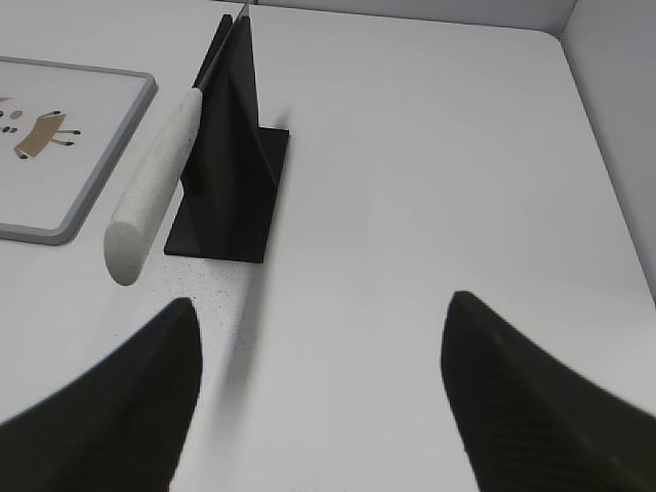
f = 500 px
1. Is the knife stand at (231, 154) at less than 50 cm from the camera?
yes
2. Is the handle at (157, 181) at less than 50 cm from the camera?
yes
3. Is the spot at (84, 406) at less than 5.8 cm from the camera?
no
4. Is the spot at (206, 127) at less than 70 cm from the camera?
yes
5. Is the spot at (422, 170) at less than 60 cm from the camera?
yes
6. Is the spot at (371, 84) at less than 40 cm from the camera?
no
